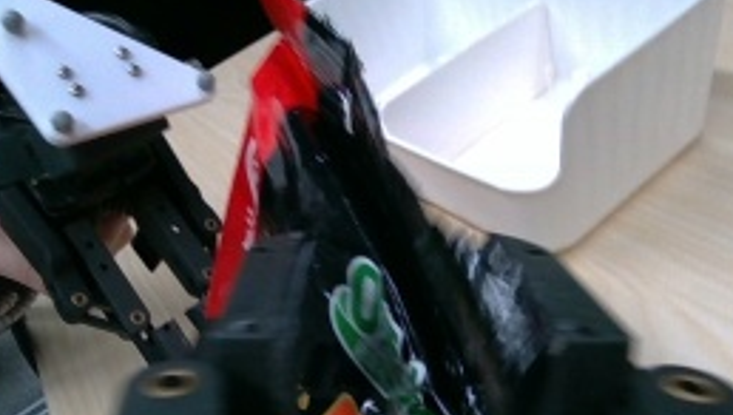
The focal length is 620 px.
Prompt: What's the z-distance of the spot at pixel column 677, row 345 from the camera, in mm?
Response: About 249 millimetres.

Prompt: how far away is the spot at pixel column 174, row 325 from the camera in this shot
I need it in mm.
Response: That's 230 millimetres.

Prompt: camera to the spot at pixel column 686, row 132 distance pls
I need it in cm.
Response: Close to 31.8 centimetres.

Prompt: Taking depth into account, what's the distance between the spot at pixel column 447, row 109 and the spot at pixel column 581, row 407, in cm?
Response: I'd say 29.9 centimetres.

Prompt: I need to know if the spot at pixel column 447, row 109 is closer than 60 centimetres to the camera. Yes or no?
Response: Yes.

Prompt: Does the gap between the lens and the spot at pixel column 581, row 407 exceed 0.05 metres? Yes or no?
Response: Yes.

